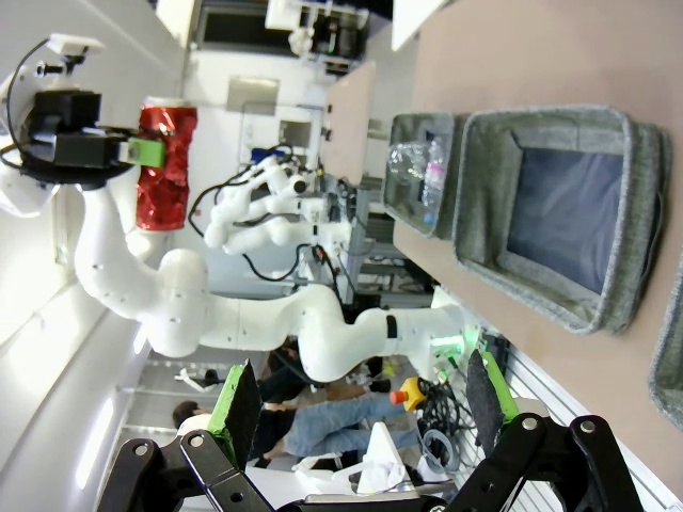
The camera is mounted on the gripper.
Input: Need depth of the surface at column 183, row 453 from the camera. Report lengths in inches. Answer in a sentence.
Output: The surface at column 183, row 453 lies at roughly 4 in from the camera.
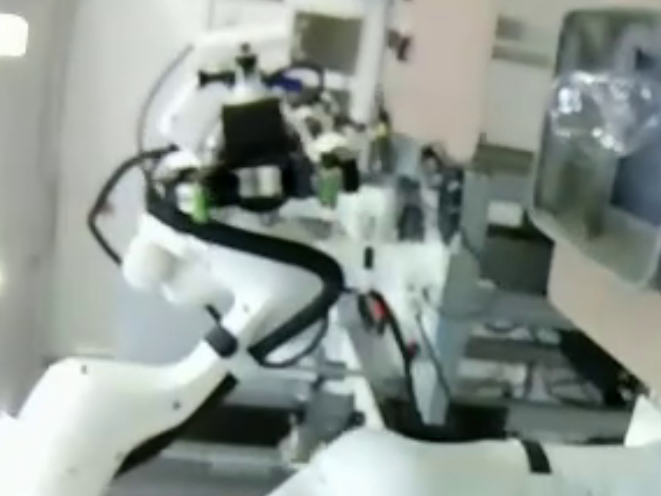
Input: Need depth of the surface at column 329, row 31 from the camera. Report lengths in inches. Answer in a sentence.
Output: The surface at column 329, row 31 lies at roughly 224 in from the camera.
